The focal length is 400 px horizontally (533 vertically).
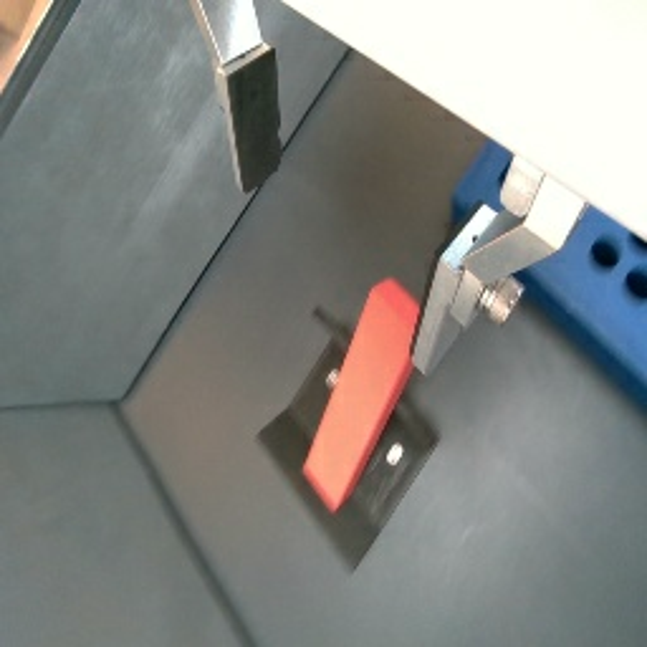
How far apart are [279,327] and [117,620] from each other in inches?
9.76

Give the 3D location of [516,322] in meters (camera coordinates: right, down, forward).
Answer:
(0.173, -0.001, 0.337)

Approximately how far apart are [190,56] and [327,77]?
0.462ft

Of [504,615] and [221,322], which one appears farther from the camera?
[221,322]

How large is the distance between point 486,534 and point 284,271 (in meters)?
0.260

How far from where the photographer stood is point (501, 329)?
340 mm

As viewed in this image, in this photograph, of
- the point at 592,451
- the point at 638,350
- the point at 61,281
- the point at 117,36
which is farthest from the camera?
the point at 61,281

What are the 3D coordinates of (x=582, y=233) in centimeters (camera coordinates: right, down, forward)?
(19.5, -4.9, 28.6)

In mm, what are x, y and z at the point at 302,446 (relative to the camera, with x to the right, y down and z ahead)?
(-13, 85, 365)

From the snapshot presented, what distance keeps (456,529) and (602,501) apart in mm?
110

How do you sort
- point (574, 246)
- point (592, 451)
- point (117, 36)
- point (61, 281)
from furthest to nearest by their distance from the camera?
1. point (61, 281)
2. point (117, 36)
3. point (592, 451)
4. point (574, 246)

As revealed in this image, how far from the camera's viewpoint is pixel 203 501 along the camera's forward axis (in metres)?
0.406

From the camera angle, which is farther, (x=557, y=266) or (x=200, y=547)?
(x=200, y=547)

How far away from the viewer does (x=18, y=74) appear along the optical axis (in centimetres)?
37.0

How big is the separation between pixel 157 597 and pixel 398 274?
321 millimetres

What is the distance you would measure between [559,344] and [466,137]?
0.542 ft

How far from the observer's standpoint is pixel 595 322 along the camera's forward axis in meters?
0.275

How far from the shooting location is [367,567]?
1.139 ft

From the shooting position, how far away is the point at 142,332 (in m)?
0.439

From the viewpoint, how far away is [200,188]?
16.41 inches

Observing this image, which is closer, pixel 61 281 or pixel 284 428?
pixel 284 428

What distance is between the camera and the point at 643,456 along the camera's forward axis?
29.6cm

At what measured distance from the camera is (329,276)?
1.305ft
